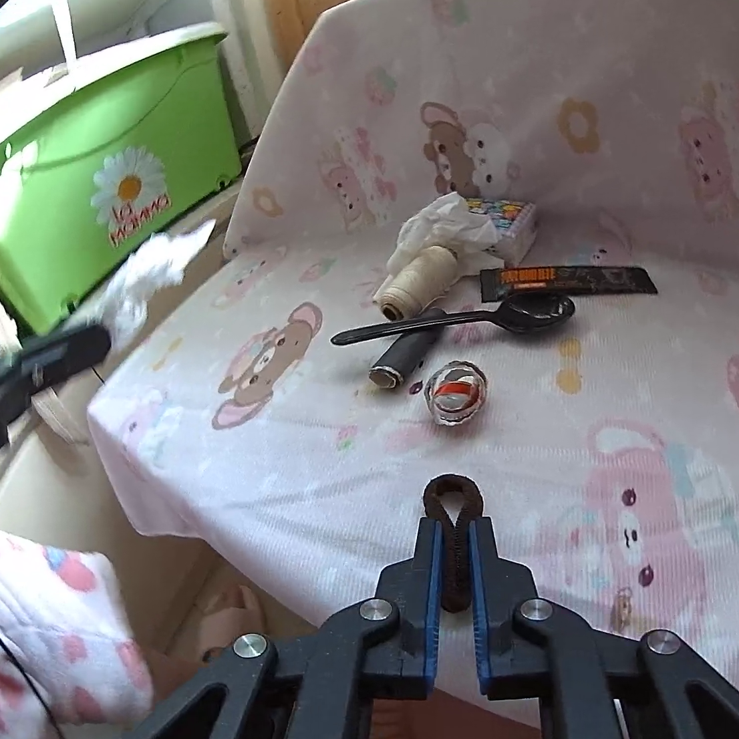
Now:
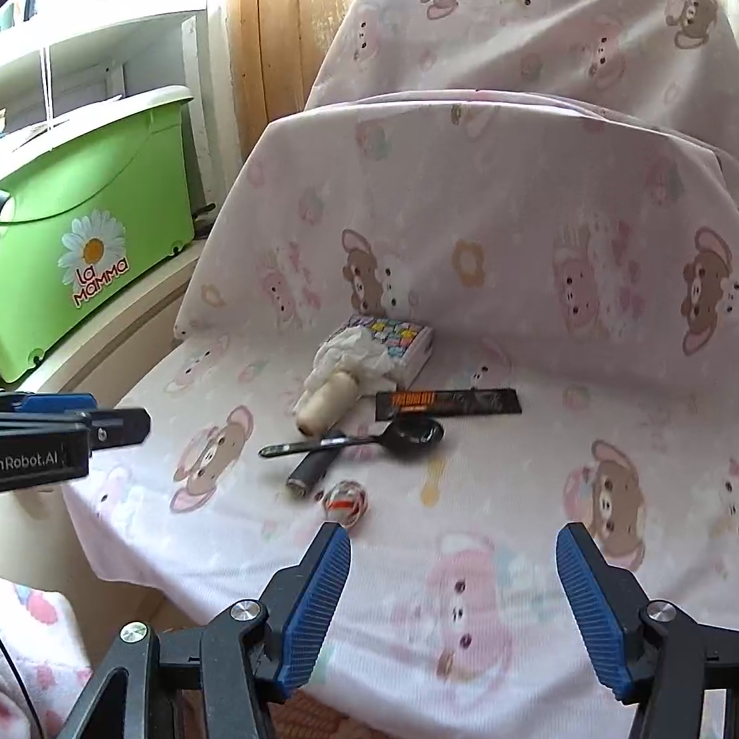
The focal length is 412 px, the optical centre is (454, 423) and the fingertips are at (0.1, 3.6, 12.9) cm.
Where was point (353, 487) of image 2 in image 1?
[467, 368]
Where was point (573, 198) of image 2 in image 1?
[692, 53]
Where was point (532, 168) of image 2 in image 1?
[641, 23]
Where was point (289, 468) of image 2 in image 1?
[373, 356]
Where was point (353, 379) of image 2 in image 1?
[450, 254]
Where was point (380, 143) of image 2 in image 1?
[459, 7]
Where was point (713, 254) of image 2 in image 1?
out of view
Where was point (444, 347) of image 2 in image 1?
[550, 229]
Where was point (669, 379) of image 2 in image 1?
out of view
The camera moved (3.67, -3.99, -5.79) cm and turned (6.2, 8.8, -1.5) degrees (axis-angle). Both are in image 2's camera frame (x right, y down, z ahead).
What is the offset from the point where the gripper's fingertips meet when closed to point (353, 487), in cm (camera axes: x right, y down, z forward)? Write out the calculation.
In image 1: (467, 368)
Lens distortion: small
Corrected for the turn = (467, 368) rotated by (-6.2, -8.8, 1.5) degrees = (404, 412)
Disparity in y = 412 - 487 = -75 px
Pixels from centre = 412 - 423 = -11 px
Depth = (focal length · move down - pixels from centre · move ahead) / disparity = (412 · (-3.99) - (-11) · (-5.79)) / (-75) = (-1643.88 - 63.69) / (-75) = -1707.57 / (-75) = 22.8 cm
Right of the camera ≈ -5.7 cm
Down from the camera ≈ 3.6 cm
From the fingertips = (right, down, depth) - fingertips = (-5.7, 3.6, 22.8) - (0.1, 3.6, 12.9) = (-5.8, 0.0, 9.9) cm
Between the fingers? no
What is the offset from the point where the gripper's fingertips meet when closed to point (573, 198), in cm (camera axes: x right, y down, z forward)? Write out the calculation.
In image 1: (692, 53)
Lens distortion: too large to triangulate
Estimated depth ≈ 21.7 cm
Right of the camera ≈ 7.3 cm
Down from the camera ≈ -13.8 cm
From the fingertips = (right, down, depth) - fingertips = (7.3, -13.8, 21.7) - (0.1, 3.6, 12.9) = (7.2, -17.4, 8.8) cm
Between the fingers? no
